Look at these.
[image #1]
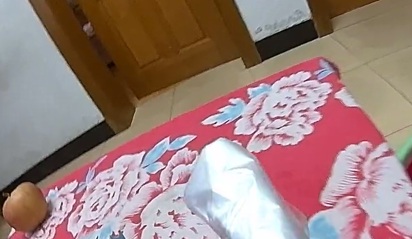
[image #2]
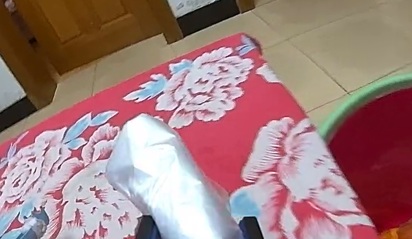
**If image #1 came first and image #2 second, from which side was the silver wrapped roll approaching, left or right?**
Right

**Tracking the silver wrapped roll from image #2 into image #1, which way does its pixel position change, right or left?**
Right

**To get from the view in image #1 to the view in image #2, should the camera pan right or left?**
Right

